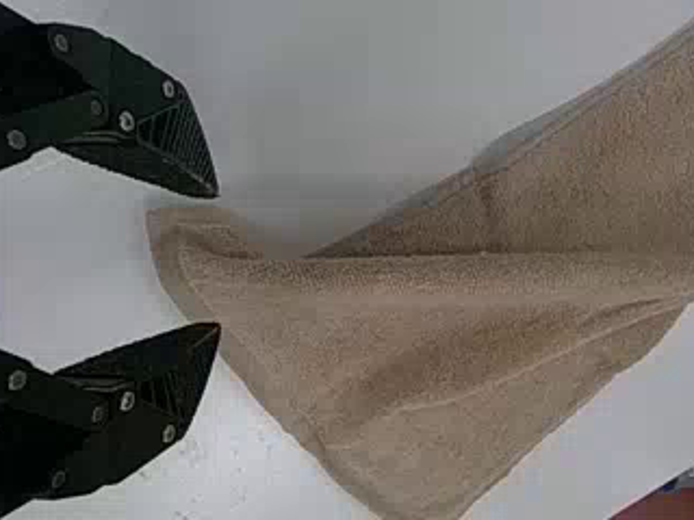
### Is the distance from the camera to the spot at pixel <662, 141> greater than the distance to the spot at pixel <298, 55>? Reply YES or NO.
YES

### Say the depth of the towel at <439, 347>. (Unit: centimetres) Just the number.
29.1

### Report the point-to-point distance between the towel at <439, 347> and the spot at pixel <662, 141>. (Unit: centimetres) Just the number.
18.4

